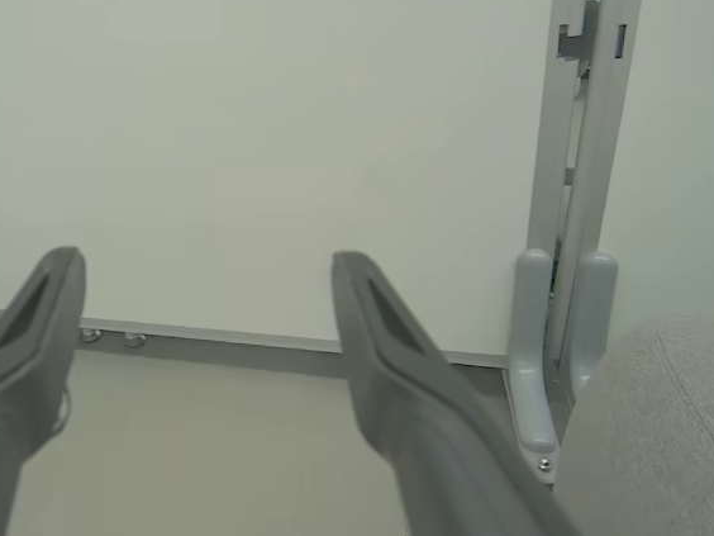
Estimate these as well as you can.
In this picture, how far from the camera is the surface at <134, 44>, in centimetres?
around 74.0 centimetres
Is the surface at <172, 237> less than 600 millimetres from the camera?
no
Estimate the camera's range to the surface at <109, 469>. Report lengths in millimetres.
around 776 millimetres
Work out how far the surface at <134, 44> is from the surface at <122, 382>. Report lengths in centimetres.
around 51.5 centimetres
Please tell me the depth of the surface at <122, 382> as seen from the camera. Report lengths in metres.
around 0.934 metres
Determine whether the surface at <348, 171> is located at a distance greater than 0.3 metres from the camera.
yes
